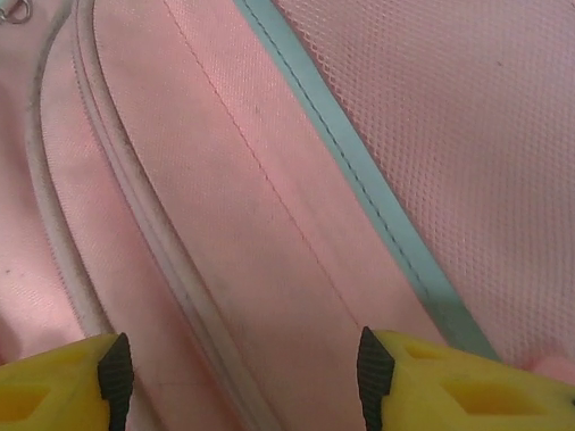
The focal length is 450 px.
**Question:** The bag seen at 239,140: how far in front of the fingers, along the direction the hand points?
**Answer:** 0.049m

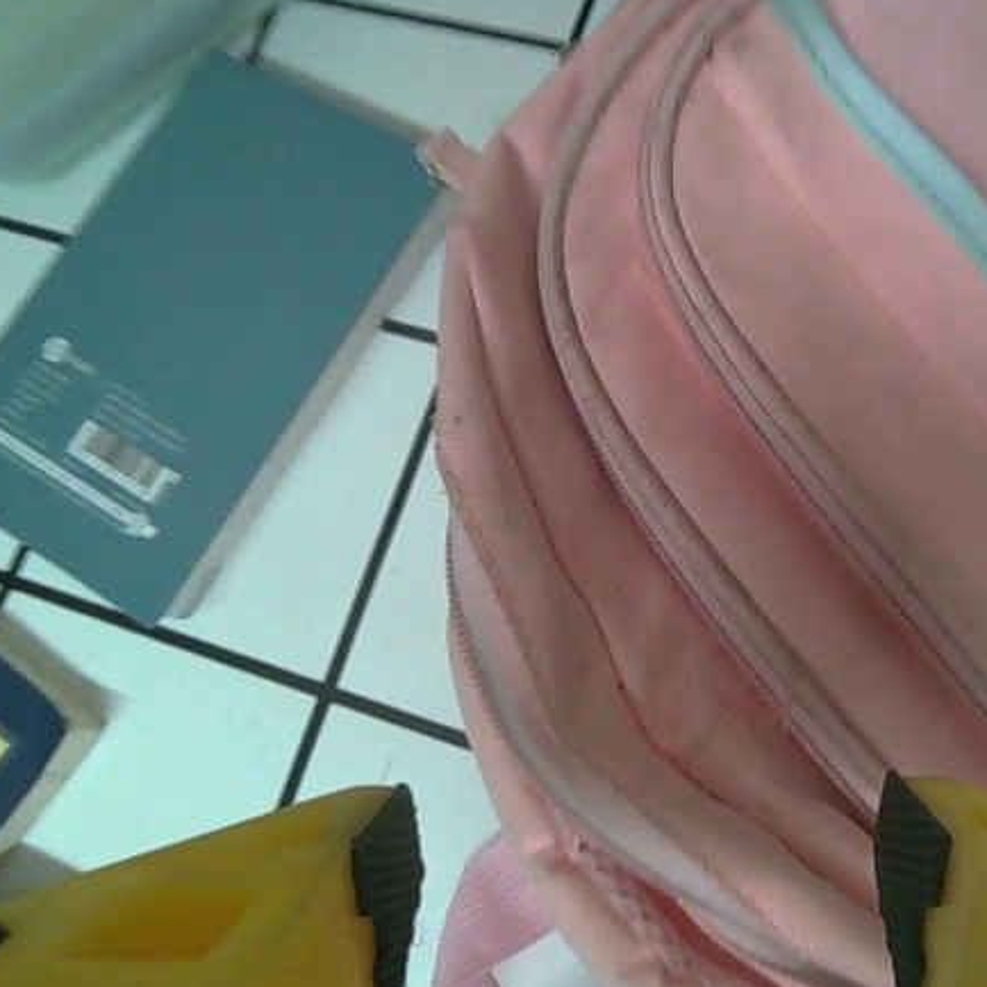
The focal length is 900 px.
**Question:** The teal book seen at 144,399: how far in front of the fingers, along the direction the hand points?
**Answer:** 0.159m

